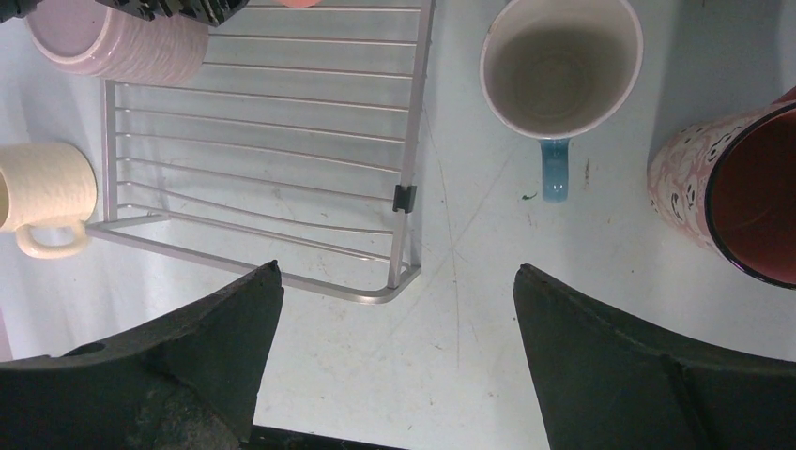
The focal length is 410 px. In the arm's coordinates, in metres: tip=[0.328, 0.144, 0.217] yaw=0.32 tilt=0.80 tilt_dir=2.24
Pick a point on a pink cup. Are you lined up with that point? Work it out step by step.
Pink cup: at (98, 42)
Going straight down, the gripper lands at: (481, 208)
Error right in the picture ≈ -0.243 m
Error up in the picture ≈ 0.122 m
Picture right, in the arm's axes = (cos(yaw), sin(yaw)) = (cos(0.32), sin(0.32)) = (0.949, 0.315)
Picture up, in the arm's axes = (-sin(yaw), cos(yaw)) = (-0.315, 0.949)
Move = error right × picture right + error up × picture up = -0.243 × (0.949, 0.315) + 0.122 × (-0.315, 0.949) = (-0.269, 0.039) m
New position = tip + move = (0.328, 0.144) + (-0.269, 0.039) = (0.059, 0.183) m
Distance to move = √((-0.269)² + 0.039²) = 0.272 m
Lined up (within 0.02 m)? 0.272 ≥ 0.02, so no
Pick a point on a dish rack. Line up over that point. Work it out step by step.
Dish rack: at (261, 155)
Going straight down, the gripper lands at: (481, 208)
Error right in the picture ≈ -0.217 m
Error up in the picture ≈ 0.047 m
Picture right, in the arm's axes = (cos(yaw), sin(yaw)) = (cos(0.32), sin(0.32)) = (0.949, 0.315)
Picture up, in the arm's axes = (-sin(yaw), cos(yaw)) = (-0.315, 0.949)
Move = error right × picture right + error up × picture up = -0.217 × (0.949, 0.315) + 0.047 × (-0.315, 0.949) = (-0.221, -0.024) m
New position = tip + move = (0.328, 0.144) + (-0.221, -0.024) = (0.107, 0.120) m
Distance to move = √((-0.221)² + (-0.024)²) = 0.222 m
Lined up to begin with (within 0.02 m)? 0.222 ≥ 0.02, so no
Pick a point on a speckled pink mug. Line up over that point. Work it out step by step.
Speckled pink mug: at (739, 187)
Going straight down, the gripper lands at: (481, 208)
Error right in the picture ≈ 0.177 m
Error up in the picture ≈ 0.023 m
Picture right, in the arm's axes = (cos(yaw), sin(yaw)) = (cos(0.32), sin(0.32)) = (0.949, 0.315)
Picture up, in the arm's axes = (-sin(yaw), cos(yaw)) = (-0.315, 0.949)
Move = error right × picture right + error up × picture up = 0.177 × (0.949, 0.315) + 0.023 × (-0.315, 0.949) = (0.161, 0.078) m
New position = tip + move = (0.328, 0.144) + (0.161, 0.078) = (0.489, 0.222) m
Distance to move = √(0.161² + 0.078²) = 0.179 m
Lined up to begin with (within 0.02 m)? 0.179 ≥ 0.02, so no
